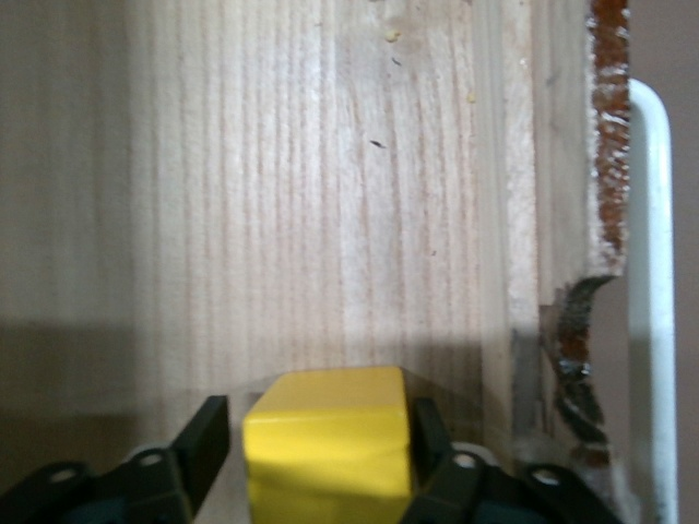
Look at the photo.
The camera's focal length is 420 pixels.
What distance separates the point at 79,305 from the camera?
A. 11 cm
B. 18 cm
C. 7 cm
B

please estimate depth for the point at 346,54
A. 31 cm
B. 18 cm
B

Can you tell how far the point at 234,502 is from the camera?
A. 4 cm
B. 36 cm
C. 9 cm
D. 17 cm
D

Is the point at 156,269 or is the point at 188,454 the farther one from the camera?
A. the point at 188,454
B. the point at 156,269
B

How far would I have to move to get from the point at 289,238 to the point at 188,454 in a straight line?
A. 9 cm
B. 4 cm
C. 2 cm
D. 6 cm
A

